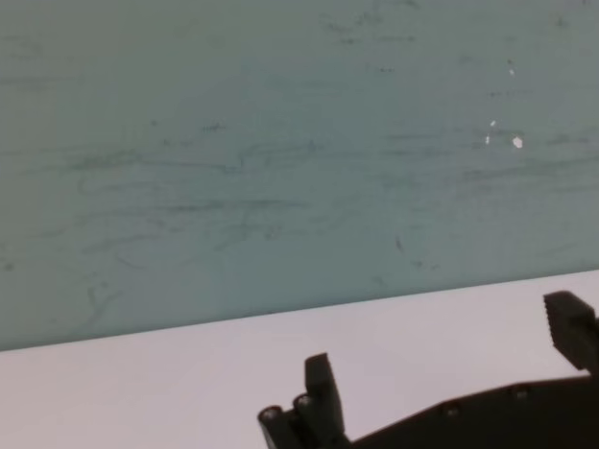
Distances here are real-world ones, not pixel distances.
[request] For the log: distance between the spot at pixel (382, 219) and the spot at pixel (340, 79)?
[reply] 0.122 metres.
[request] How far does the spot at pixel (485, 388) sit from the spot at pixel (498, 43)?
[reply] 0.273 metres.
[request] Range to the spot at pixel (117, 112)?
[reply] 0.446 metres.
[request] What distance separates the spot at pixel (117, 112) from the spot at pixel (167, 73)?
[reply] 0.048 metres.
[request] Quick sanity check: the spot at pixel (340, 79) more than 0.3 metres out from the camera? Answer yes or no.
[reply] Yes.
[request] how about the spot at pixel (485, 388), is it farther than 0.5 metres from the camera
Answer yes or no.
[reply] No.
[request] how far away is the spot at pixel (167, 73) from the camera in this shot
[reply] 0.443 metres.
